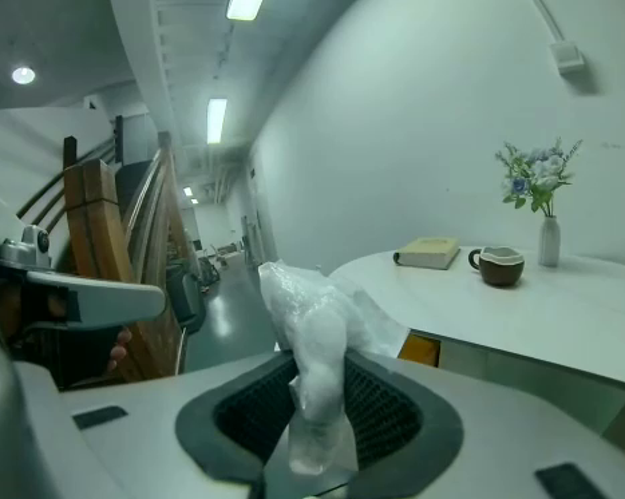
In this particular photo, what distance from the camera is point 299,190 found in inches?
72.16

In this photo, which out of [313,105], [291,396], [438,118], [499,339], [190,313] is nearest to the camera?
[291,396]

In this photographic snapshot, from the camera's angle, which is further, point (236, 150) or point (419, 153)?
point (236, 150)

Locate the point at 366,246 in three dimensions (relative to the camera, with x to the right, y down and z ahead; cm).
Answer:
(32.5, -1.7, 120.0)

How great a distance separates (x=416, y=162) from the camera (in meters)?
0.774

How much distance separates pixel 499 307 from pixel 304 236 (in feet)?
5.728

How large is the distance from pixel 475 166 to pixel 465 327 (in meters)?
0.619

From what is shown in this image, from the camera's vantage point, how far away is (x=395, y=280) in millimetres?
491

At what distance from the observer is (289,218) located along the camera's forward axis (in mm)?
2189

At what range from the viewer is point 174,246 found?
2.216m

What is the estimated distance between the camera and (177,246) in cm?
222.1

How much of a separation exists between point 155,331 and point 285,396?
1385mm

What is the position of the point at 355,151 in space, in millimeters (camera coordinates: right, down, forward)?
(243, -566, 1086)

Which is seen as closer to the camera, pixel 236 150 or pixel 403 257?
pixel 403 257

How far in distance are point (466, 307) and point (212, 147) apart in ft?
12.291

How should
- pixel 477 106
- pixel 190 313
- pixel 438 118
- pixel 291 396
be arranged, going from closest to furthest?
pixel 291 396 < pixel 477 106 < pixel 438 118 < pixel 190 313

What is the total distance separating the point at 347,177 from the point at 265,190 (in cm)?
180.0

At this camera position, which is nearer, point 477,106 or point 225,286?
point 477,106

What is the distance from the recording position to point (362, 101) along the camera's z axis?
0.932 m

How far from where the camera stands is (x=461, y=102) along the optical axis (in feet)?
1.738

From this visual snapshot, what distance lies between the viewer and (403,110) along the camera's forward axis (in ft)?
2.456

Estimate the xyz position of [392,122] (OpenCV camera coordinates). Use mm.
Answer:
(369, -599, 817)

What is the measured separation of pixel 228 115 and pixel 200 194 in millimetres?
2307
